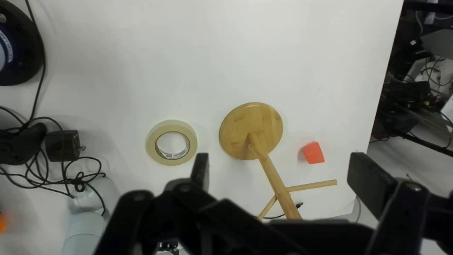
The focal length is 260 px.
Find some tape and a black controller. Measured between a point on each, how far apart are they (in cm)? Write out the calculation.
Tape: at (168, 126), depth ~ 59.5 cm
Black controller: at (21, 143), depth ~ 51.7 cm
Gap in the image plane ~ 27.8 cm
Depth gap = 59.5 - 51.7 = 7.8 cm
Straight-line distance = sqrt(gap in the image plane**2 + depth gap**2) = sqrt(27.8**2 + 7.8**2) = 28.9 cm
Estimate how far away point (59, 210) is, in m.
0.676
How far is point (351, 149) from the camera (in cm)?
74.8
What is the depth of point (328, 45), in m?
0.576
